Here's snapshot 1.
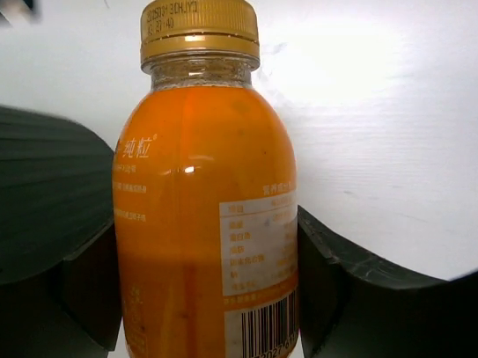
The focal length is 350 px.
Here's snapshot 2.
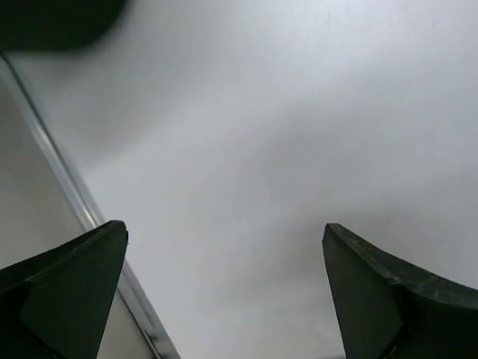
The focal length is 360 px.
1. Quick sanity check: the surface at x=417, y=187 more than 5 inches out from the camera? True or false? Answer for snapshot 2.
True.
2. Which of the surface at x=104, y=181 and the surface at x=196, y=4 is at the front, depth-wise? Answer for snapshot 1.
The surface at x=196, y=4 sits closer.
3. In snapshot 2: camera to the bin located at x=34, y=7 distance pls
Estimated at 8.8 inches.
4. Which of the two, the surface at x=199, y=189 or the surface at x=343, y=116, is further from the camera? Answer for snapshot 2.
I think the surface at x=199, y=189.
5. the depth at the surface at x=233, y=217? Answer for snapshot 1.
Roughly 3.5 inches.
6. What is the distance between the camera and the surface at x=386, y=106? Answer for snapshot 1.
Looks like 11.3 inches.
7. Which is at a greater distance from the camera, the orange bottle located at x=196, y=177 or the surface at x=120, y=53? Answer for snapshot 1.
It would be the surface at x=120, y=53.
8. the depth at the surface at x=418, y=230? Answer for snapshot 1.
The camera is 11.6 inches from the surface at x=418, y=230.
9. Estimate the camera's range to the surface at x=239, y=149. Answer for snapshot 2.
I'd estimate 13.2 inches.
